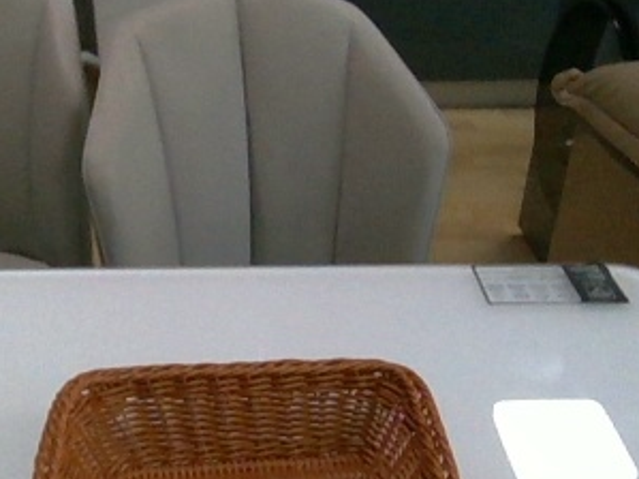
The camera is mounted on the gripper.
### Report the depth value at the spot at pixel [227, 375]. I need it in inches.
I'd estimate 22 in.

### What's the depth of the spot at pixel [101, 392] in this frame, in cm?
I'd say 55 cm.

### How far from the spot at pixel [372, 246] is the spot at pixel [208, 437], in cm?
I get 58 cm.

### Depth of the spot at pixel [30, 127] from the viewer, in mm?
Somewhere near 1307 mm.

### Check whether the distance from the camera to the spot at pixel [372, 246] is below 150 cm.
Yes.

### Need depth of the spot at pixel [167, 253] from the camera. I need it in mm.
Somewhere near 1112 mm.

